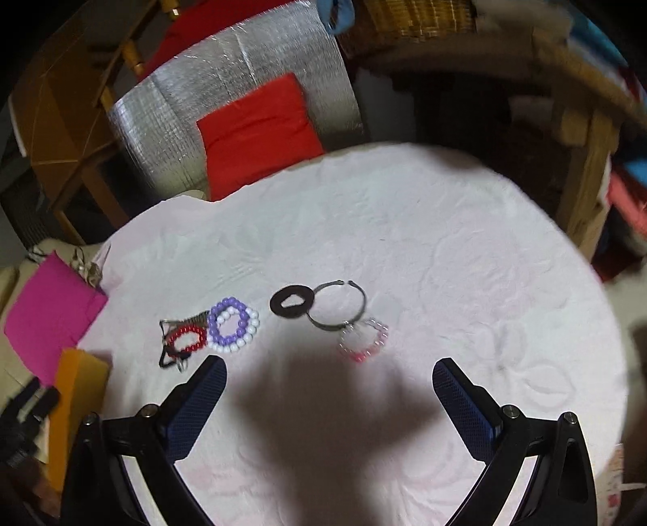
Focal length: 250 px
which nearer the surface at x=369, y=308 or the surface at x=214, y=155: the surface at x=369, y=308
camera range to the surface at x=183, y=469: 169 mm
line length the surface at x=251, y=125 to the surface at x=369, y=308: 782 mm
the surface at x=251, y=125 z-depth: 689 mm
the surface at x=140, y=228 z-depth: 601 mm
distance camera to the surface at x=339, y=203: 381 mm
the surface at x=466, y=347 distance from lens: 182 mm
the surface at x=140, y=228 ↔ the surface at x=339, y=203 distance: 644 mm
